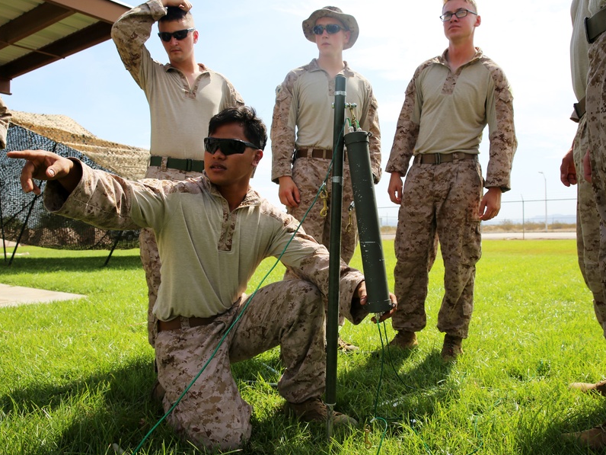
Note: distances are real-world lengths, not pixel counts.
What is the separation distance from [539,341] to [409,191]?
4.69ft

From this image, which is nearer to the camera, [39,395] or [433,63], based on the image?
[39,395]

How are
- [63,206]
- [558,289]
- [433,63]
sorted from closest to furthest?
[63,206] → [433,63] → [558,289]

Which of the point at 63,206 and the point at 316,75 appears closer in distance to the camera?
the point at 63,206

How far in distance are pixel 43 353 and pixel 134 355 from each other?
609mm

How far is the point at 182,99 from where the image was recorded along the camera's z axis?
11.5 feet

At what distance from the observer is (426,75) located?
380 cm

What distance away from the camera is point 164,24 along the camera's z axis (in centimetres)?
351

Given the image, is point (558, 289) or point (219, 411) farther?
point (558, 289)

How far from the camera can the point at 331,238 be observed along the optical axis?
6.87ft

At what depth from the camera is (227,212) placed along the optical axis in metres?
2.53

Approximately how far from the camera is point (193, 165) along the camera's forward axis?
11.3ft

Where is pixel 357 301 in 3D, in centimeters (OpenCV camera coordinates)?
(23, 32, 222)

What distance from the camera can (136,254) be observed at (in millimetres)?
13926

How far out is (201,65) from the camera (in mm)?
3761

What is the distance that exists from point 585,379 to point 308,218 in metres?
2.00

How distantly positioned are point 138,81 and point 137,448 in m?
2.50

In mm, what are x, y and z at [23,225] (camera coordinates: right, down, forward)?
(-5542, -45, 10363)

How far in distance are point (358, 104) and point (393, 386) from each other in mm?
2045

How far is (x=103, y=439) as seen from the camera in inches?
84.2

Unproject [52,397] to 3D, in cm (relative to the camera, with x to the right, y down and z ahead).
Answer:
(-124, 84, 258)

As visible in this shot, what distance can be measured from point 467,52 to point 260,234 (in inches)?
84.9

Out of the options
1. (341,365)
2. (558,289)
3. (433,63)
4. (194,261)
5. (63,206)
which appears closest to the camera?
(63,206)
